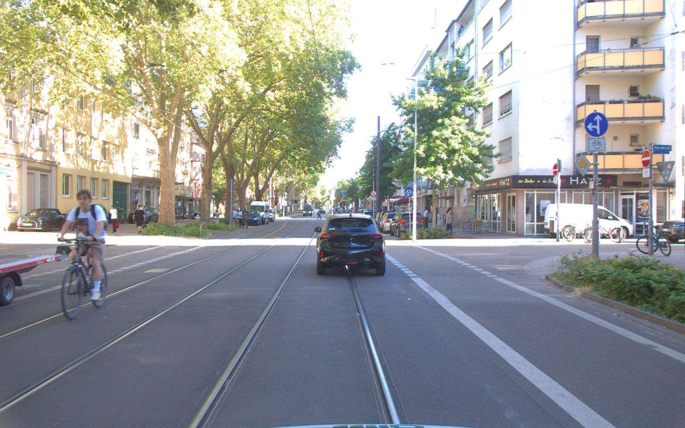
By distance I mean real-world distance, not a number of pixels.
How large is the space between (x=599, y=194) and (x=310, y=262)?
80.6ft

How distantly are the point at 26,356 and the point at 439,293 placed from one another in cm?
719

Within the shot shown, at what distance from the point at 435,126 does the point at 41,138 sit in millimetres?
29071

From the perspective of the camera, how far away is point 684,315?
8.62 metres

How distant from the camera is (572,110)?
33.8 metres

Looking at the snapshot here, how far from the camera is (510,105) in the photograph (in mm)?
35679

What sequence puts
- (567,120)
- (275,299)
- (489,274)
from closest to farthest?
(275,299)
(489,274)
(567,120)

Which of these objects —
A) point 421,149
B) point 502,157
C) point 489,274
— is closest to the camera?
point 489,274

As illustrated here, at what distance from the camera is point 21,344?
6612 mm

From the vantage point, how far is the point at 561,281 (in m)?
12.8

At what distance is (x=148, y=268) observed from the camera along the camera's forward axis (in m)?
15.7

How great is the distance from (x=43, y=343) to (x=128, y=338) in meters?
0.93

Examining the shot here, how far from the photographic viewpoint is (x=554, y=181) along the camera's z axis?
29.0 m

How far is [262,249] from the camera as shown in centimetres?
2384

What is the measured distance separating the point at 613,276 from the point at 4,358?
383 inches

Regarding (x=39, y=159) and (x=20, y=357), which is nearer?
(x=20, y=357)

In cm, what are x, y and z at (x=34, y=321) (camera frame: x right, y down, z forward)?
(-441, 149, 810)

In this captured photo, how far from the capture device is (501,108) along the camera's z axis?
123ft

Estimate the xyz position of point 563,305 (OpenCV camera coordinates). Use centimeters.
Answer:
(377, 157, 1007)

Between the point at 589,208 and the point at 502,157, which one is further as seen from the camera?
the point at 502,157

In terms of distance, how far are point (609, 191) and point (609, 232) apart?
6720mm

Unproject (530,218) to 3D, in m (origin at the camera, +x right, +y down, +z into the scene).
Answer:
(10.99, 0.44, 34.73)

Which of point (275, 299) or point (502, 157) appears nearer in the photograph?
point (275, 299)
